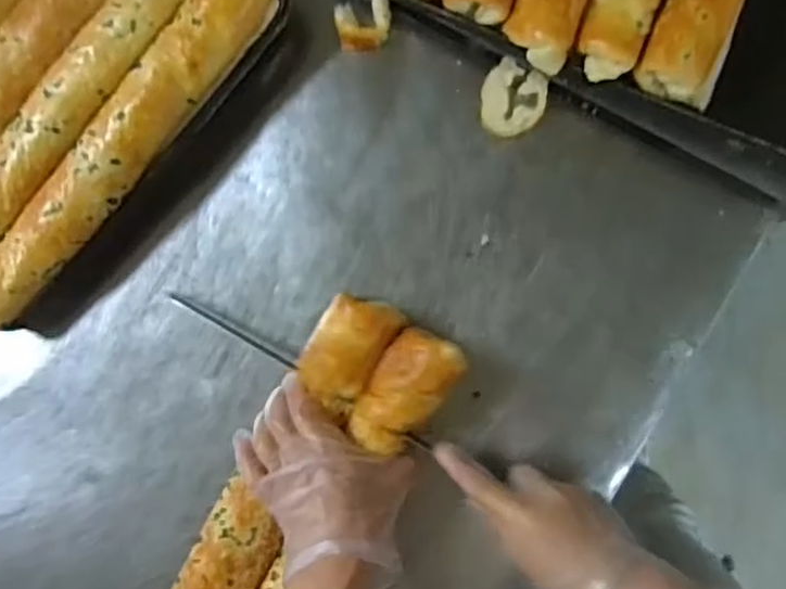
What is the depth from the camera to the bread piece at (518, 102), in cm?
57.6
